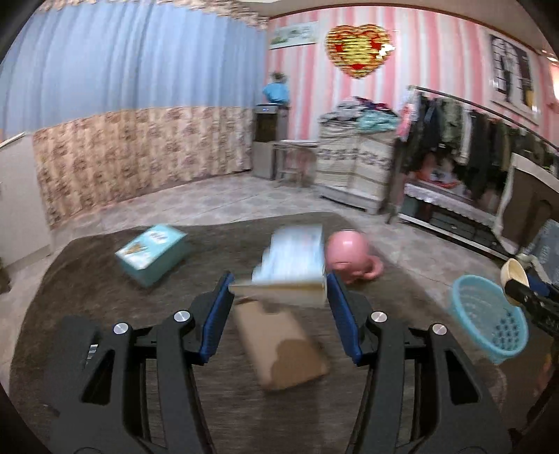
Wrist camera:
Question: Find a teal box and give the pixel. It may not be in the frame, in which case answer not visible.
Answer: <152, 253>

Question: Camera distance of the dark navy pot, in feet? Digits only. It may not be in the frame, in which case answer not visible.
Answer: not visible

Question: depth of the spot at pixel <284, 177>
(Unit: feet) Digits only.
Answer: 9.4

Question: At what distance from the camera does the tan phone case appear, in feet? Digits only. It may not be in the frame, in which case answer not visible.
Answer: 0.8

